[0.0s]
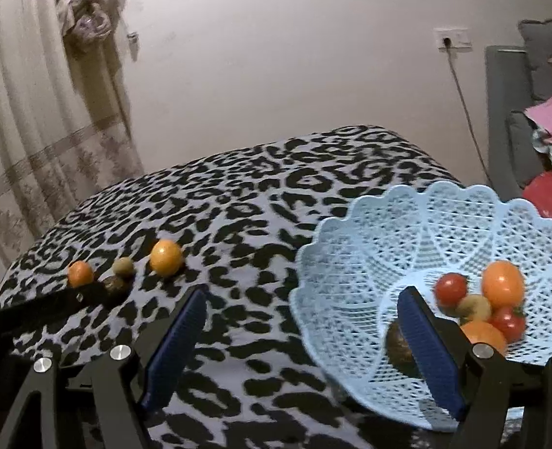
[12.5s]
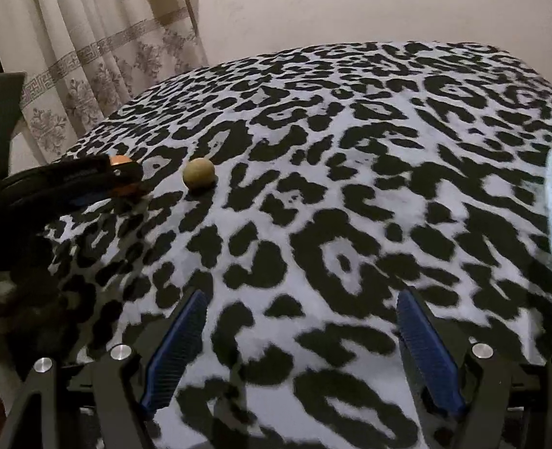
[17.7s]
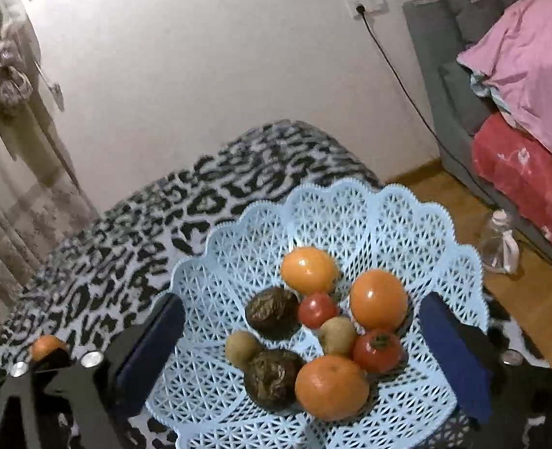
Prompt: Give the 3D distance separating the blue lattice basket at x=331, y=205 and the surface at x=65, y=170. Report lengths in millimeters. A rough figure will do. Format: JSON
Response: {"result_mm": 1437}

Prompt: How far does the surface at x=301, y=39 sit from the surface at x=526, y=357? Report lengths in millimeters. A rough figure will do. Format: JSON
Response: {"result_mm": 1242}

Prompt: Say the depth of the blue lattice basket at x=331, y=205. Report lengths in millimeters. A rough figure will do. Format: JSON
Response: {"result_mm": 239}

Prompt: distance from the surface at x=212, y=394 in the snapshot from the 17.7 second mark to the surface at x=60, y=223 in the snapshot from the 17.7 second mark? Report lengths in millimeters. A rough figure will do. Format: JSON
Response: {"result_mm": 1285}

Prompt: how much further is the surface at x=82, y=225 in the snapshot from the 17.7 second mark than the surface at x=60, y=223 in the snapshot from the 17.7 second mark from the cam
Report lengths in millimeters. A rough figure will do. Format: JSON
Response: {"result_mm": 205}

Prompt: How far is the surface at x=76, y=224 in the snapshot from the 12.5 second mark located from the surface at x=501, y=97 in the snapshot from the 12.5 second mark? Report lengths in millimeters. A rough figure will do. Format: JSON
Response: {"result_mm": 484}

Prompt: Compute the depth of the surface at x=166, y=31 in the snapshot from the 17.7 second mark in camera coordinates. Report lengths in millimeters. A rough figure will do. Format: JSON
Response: {"result_mm": 969}

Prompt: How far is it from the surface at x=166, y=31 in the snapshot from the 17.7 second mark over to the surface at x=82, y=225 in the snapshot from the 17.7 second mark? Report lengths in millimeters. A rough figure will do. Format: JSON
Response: {"result_mm": 986}

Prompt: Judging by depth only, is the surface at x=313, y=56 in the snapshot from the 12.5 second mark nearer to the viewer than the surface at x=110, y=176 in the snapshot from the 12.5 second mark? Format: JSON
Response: {"result": false}

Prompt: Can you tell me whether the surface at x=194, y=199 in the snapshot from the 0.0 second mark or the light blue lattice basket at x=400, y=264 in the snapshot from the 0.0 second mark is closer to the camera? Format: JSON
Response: {"result": "light blue lattice basket at x=400, y=264 in the snapshot from the 0.0 second mark"}

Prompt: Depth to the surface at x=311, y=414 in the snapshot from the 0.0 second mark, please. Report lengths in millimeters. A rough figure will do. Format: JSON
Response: {"result_mm": 163}

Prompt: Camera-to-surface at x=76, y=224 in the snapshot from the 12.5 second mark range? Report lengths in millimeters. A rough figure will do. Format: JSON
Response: {"result_mm": 271}

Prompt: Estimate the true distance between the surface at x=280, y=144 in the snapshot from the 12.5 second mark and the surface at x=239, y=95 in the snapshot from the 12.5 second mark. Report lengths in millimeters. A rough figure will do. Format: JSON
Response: {"result_mm": 152}

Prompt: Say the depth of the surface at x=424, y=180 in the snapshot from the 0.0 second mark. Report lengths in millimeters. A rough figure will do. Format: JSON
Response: {"result_mm": 352}

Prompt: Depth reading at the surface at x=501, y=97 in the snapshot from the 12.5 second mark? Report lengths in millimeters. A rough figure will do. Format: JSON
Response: {"result_mm": 235}

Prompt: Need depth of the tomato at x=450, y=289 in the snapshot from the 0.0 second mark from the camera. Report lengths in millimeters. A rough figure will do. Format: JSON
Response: {"result_mm": 187}

